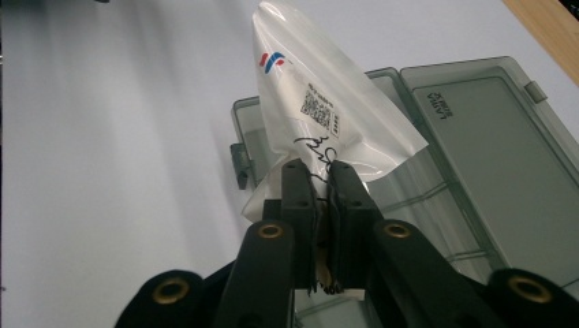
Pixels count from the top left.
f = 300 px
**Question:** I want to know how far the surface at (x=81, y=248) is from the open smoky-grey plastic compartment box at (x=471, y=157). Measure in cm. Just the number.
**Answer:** 30.8

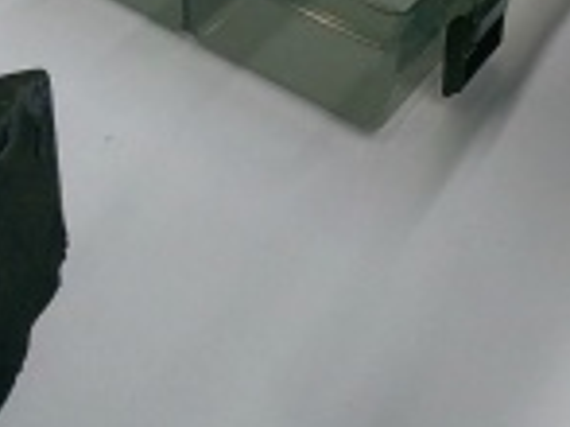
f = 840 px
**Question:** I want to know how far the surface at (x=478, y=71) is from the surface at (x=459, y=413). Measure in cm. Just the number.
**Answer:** 10.3

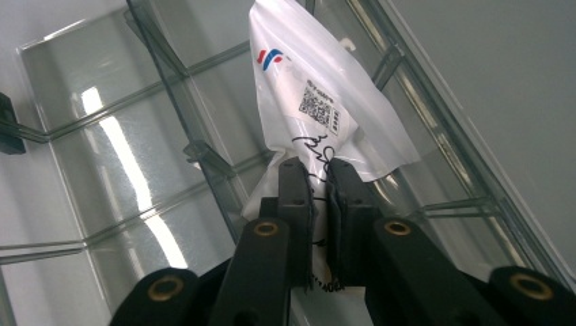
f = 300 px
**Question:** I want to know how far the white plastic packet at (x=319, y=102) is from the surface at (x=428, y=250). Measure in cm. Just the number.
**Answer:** 4.4

